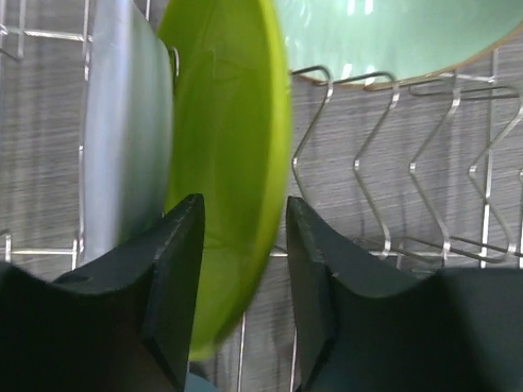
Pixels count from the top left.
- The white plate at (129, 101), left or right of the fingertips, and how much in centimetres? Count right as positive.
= -3.3
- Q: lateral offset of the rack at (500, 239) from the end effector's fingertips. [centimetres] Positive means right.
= 17.6
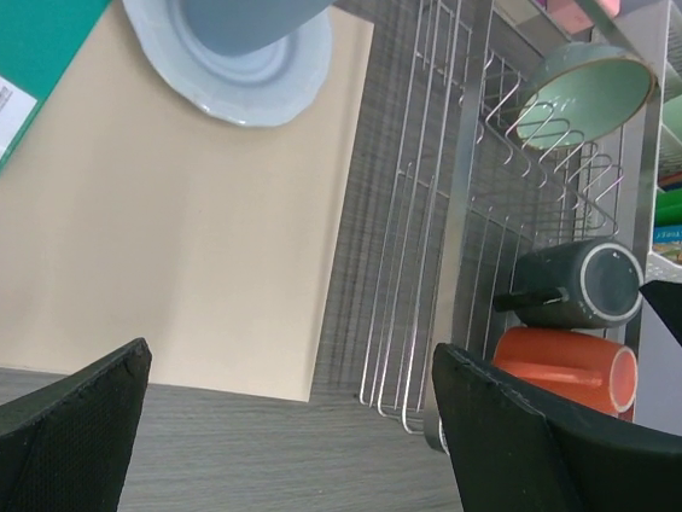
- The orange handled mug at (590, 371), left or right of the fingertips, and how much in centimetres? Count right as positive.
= 24.7
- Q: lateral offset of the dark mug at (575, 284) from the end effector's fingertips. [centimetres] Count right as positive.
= 24.3
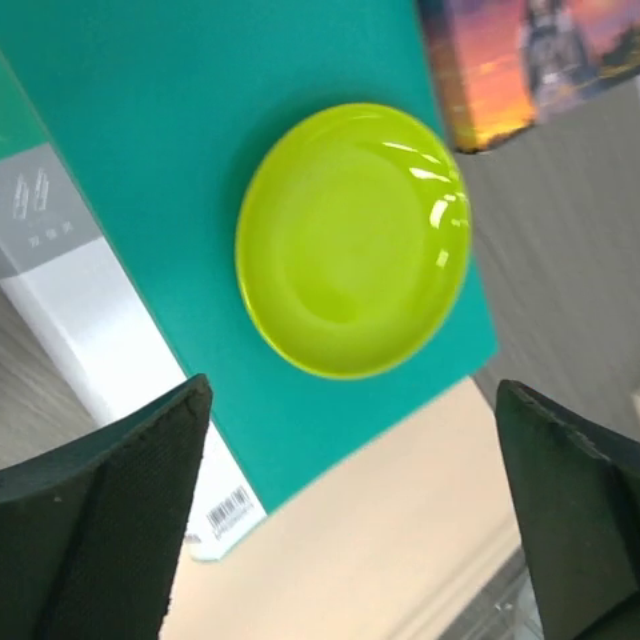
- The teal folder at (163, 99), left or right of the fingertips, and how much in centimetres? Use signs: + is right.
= -8.7
